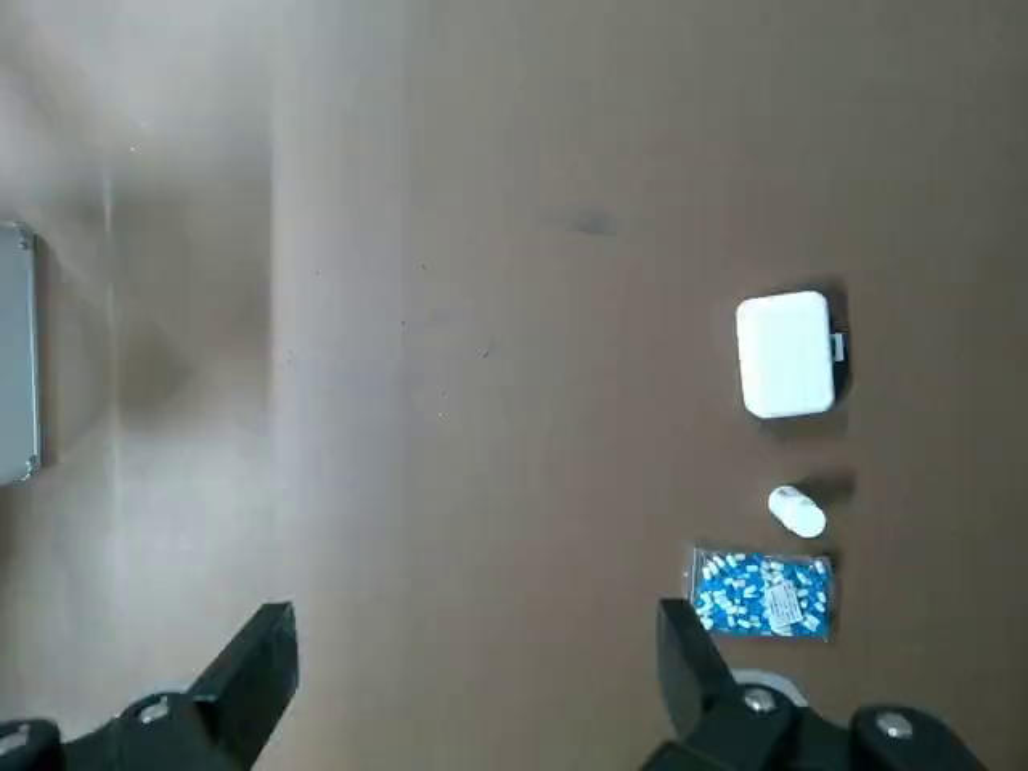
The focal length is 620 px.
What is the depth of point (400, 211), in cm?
57.8
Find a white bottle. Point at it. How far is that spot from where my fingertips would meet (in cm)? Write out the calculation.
Where the fingertips would meet: pixel (482, 606), depth ≈ 15.6 cm
White bottle: pixel (794, 509), depth ≈ 55.4 cm
Forward = object depth - fingertip depth = 55.4 - 15.6 = 39.8 cm
Right of the fingertips ≈ 25.7 cm
Down from the fingertips ≈ 5.4 cm
Straight-line distance = sqrt(forward^2 + right^2 + down^2) = sqrt(39.8^2 + 25.7^2 + 5.4^2) = 47.7 cm
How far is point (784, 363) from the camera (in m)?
0.543
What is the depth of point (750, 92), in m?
0.548
